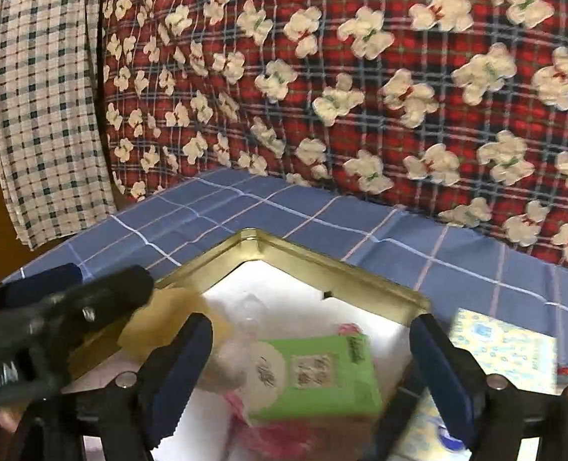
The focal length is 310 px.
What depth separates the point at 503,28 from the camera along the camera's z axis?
0.717ft

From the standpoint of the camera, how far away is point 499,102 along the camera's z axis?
0.269 m

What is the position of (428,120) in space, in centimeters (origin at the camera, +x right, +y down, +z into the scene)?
(17.8, -14.0, 33.6)

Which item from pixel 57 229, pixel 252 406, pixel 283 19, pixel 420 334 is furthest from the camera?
pixel 57 229

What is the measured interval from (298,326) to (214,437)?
0.124 metres

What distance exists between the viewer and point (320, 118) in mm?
423

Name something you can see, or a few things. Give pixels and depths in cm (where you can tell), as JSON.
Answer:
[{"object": "blue-and-white pack", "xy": [436, 439], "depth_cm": 11.7}, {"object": "check cloth", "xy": [40, 90]}, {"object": "green tissue pack", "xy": [321, 378], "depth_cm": 14.0}, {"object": "yellow patterned tissue pack", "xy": [505, 355], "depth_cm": 15.1}, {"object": "tin", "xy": [357, 286], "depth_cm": 25.4}]

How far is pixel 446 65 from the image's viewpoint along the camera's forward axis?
284 millimetres

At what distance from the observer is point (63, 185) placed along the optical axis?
0.769 m

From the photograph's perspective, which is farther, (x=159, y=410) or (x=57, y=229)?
(x=57, y=229)

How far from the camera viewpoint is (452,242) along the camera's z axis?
0.356 m

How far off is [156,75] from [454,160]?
68.0 cm

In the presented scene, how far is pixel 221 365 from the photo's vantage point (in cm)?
19.9

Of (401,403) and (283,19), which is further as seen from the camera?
(283,19)

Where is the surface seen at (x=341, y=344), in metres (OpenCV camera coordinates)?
(0.030, 0.061, 0.155)

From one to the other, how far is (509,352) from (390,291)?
0.107 meters

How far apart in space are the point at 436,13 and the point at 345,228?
302 mm

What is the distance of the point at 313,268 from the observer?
0.279 meters
